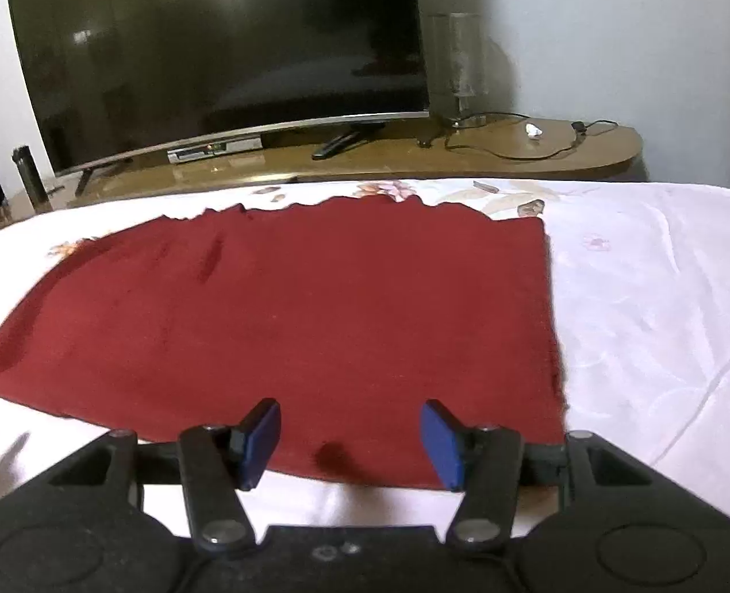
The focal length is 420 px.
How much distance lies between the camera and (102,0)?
2.310 feet

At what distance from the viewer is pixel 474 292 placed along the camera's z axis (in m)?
0.249

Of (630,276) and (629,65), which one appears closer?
(630,276)

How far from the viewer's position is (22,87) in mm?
1103

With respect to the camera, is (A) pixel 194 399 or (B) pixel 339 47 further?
(B) pixel 339 47

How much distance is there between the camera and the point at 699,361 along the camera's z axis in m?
0.193

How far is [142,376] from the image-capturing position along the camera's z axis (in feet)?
0.710

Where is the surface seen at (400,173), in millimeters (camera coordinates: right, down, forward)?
(62, -209, 706)

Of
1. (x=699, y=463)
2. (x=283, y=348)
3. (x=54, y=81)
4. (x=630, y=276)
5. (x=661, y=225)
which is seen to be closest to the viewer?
(x=699, y=463)

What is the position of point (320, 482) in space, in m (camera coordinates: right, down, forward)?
(-0.019, 0.081, 0.173)

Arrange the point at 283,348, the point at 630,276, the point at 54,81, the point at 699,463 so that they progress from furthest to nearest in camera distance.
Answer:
the point at 54,81
the point at 630,276
the point at 283,348
the point at 699,463

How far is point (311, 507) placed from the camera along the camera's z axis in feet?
0.536

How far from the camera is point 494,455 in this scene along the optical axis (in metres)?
0.082

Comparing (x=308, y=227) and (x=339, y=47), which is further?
(x=339, y=47)

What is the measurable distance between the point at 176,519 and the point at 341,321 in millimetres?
137

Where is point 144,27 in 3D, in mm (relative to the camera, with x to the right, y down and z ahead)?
(-506, -635, 751)

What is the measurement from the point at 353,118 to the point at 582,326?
0.731 meters

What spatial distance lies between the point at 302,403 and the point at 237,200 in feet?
1.045

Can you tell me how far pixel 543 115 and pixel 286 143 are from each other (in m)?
0.647

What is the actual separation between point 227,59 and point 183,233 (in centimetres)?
62.2

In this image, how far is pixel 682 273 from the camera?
0.259 metres

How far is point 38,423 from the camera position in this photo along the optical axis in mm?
206

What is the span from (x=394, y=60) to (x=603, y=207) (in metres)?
0.570
